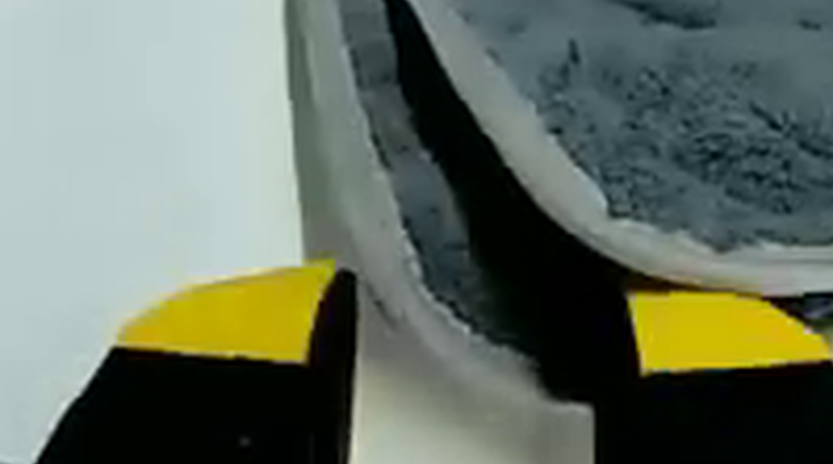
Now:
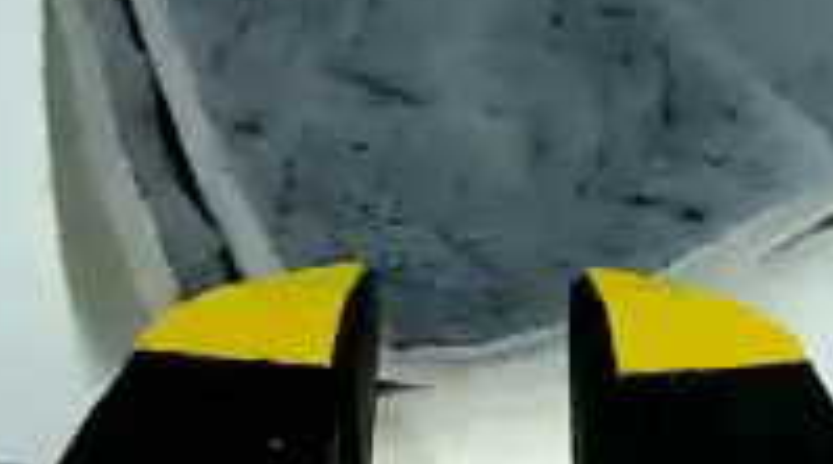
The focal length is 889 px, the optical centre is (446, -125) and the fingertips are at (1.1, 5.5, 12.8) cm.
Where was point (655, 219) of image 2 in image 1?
out of view
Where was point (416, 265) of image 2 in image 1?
[737, 178]
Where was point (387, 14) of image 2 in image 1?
out of view
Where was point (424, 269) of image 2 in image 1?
[747, 181]
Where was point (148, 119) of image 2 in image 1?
[391, 71]
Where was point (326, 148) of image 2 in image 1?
[608, 77]
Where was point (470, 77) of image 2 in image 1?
out of view
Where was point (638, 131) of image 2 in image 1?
out of view
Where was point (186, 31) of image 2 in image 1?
out of view
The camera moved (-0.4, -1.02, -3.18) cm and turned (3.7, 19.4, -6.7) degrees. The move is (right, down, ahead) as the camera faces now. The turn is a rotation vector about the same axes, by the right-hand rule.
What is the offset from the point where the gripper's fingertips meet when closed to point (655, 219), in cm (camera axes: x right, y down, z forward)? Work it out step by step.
In image 1: out of view, so can't triangulate
Estimated depth ~ 18.6 cm
Right of the camera ~ 4.7 cm
Down from the camera ~ 7.8 cm
Offset = (right, down, depth) - fingertips = (4.7, 7.8, 18.6) - (1.1, 5.5, 12.8) = (3.6, 2.3, 5.8) cm
Would closing now pinch that exact spot? no
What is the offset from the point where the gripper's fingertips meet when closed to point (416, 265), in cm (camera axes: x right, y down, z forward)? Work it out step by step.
In image 1: (737, 178)
Lens distortion: too large to triangulate
Estimated depth ~ 16.4 cm
Right of the camera ~ -0.6 cm
Down from the camera ~ 7.7 cm
Offset = (right, down, depth) - fingertips = (-0.6, 7.7, 16.4) - (1.1, 5.5, 12.8) = (-1.7, 2.2, 3.6) cm
Would closing now pinch that exact spot? no
